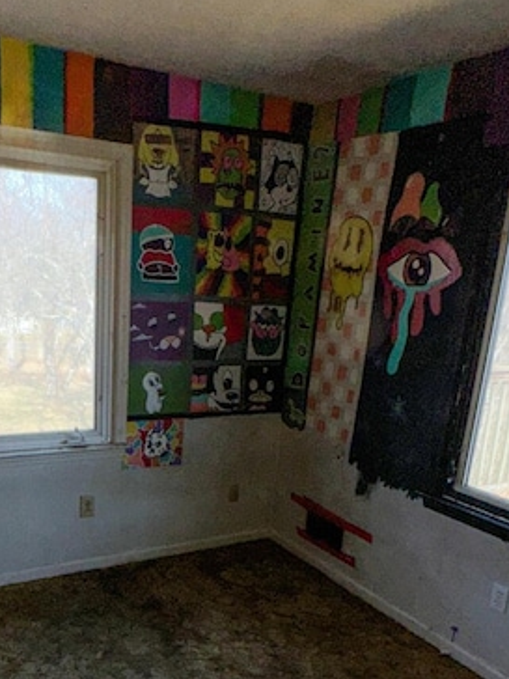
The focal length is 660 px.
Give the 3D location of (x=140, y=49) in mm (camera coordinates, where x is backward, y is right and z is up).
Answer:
(-2859, -470, 1112)

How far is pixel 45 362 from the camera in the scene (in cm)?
302

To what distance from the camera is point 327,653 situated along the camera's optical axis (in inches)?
103

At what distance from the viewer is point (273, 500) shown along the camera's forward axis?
12.4ft

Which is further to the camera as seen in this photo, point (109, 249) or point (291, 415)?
point (291, 415)

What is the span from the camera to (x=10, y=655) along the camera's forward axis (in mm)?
2385

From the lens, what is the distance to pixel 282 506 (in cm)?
372

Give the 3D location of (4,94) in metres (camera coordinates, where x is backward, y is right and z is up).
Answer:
(-2.80, -1.02, 0.95)

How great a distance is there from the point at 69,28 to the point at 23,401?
1505 millimetres

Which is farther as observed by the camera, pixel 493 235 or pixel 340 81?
pixel 340 81

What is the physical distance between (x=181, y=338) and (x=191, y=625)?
4.63ft

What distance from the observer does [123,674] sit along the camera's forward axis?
2.34 m

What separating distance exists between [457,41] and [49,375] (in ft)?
6.89

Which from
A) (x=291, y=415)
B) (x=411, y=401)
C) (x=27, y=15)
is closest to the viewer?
(x=27, y=15)

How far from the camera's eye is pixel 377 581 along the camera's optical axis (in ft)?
10.1

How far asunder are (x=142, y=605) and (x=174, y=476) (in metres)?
0.75

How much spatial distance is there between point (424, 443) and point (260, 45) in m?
1.71

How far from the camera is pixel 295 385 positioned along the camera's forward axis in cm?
365

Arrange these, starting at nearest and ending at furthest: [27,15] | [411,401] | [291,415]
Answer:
[27,15] → [411,401] → [291,415]

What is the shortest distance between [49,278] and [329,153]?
1525 millimetres

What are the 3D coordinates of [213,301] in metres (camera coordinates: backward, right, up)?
(-3.45, -0.22, 0.16)

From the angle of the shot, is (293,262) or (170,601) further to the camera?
(293,262)

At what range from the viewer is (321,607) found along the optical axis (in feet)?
9.91
